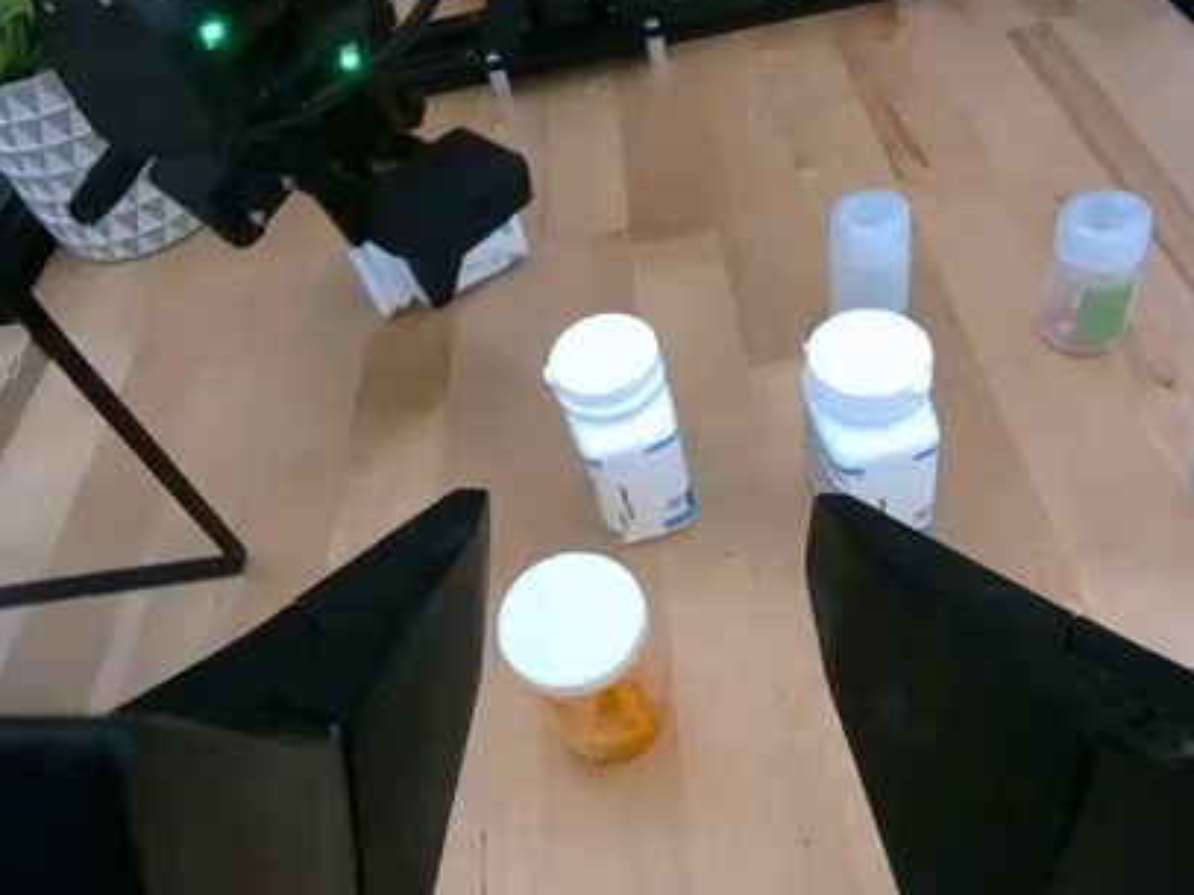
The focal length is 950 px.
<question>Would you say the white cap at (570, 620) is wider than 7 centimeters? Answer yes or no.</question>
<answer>No</answer>
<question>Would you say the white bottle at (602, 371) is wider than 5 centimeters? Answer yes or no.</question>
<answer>No</answer>
